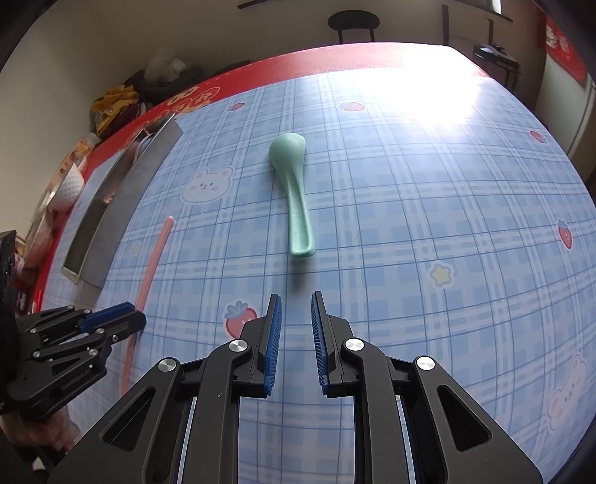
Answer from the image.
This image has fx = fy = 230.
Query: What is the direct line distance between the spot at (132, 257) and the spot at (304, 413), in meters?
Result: roughly 0.230 meters
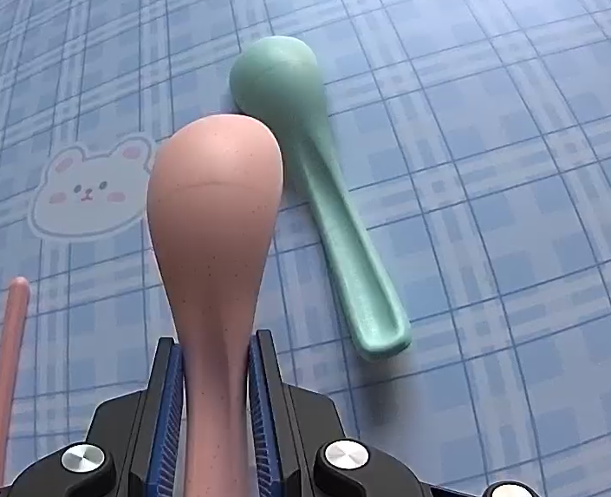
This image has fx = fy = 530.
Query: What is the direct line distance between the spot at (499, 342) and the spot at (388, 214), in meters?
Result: roughly 0.057 meters
